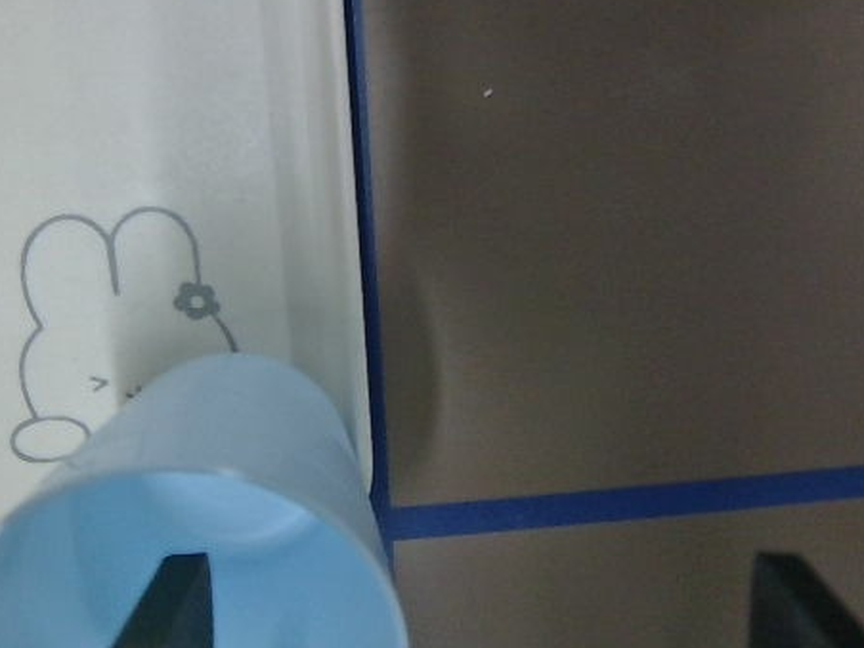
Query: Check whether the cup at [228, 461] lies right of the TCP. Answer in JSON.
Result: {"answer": false}
